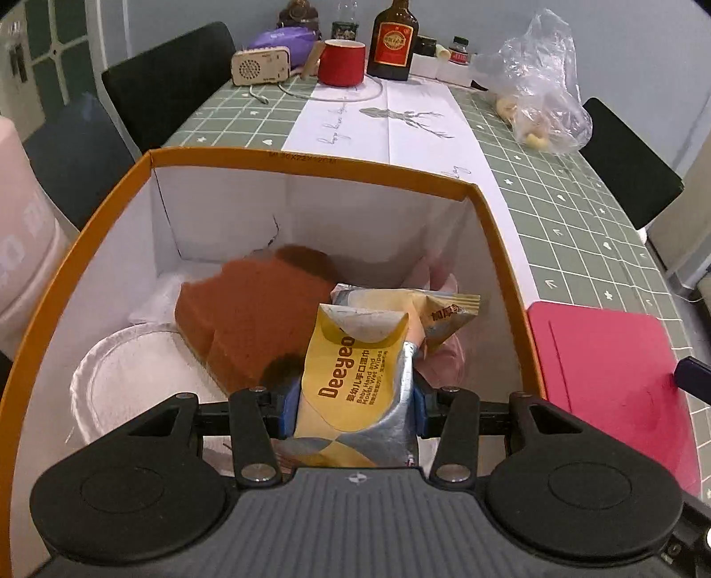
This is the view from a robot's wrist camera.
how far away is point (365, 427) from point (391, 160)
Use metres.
0.374 m

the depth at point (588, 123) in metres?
0.457 m

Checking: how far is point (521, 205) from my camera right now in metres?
0.393 m

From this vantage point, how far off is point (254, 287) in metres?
0.169 m

